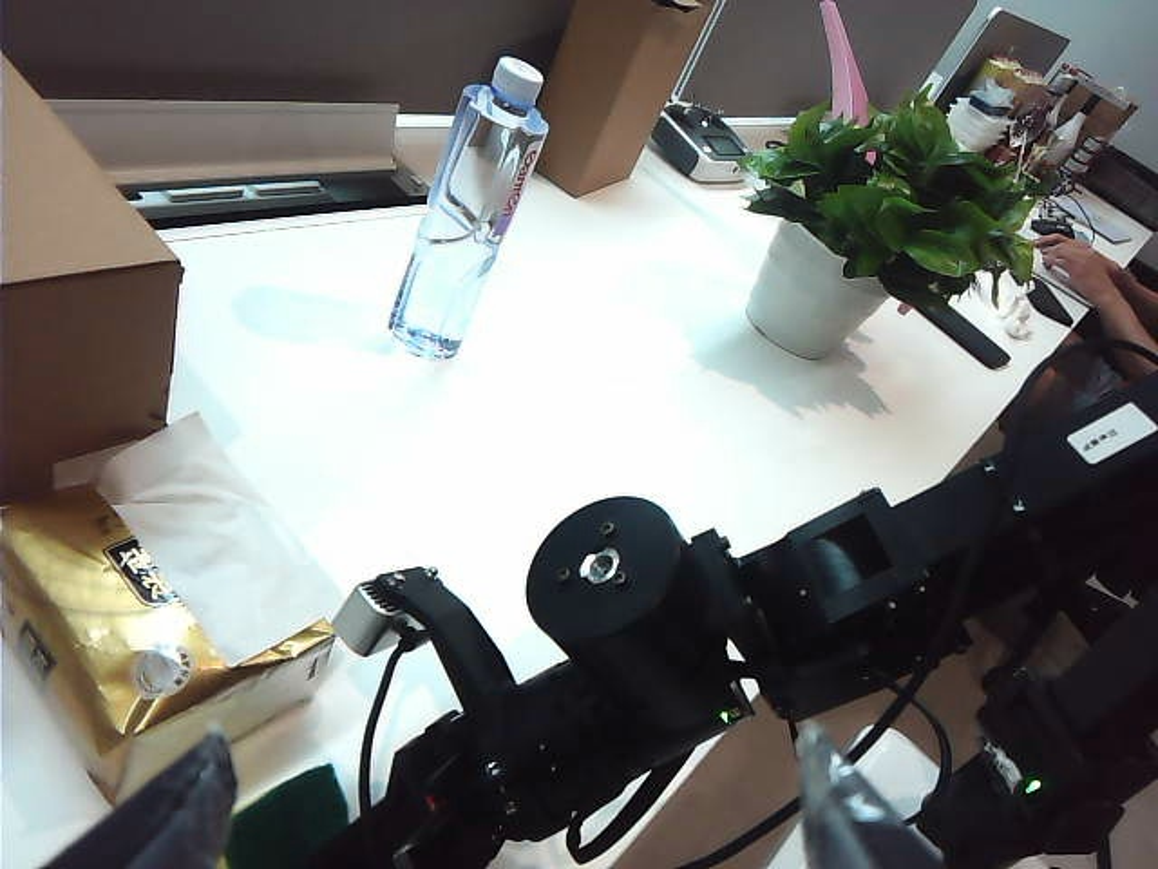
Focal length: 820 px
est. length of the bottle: 23.5 cm
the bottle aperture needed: 6.0 cm
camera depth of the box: 33.0 cm
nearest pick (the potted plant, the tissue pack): the tissue pack
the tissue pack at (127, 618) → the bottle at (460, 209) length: 35.1 cm
